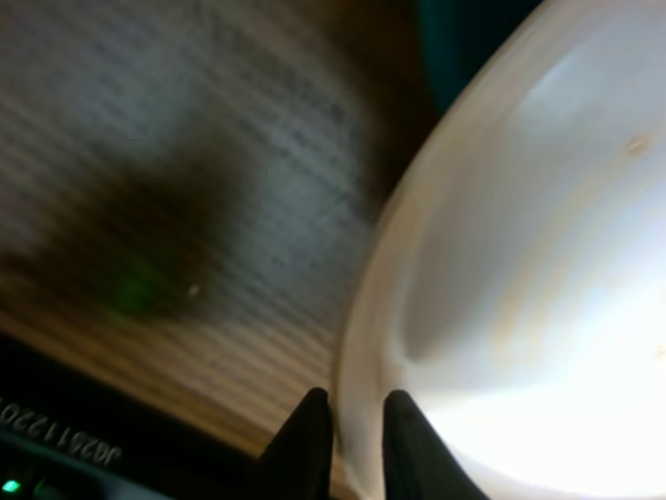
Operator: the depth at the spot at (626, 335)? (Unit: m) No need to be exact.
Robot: 0.09 metres
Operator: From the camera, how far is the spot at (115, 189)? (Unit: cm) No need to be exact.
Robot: 11 centimetres
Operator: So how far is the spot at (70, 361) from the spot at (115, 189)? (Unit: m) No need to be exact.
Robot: 0.07 metres
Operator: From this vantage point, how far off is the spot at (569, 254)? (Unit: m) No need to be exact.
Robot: 0.08 metres
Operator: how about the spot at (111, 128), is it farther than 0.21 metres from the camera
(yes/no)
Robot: no
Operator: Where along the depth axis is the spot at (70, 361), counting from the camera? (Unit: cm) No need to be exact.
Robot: 15 centimetres
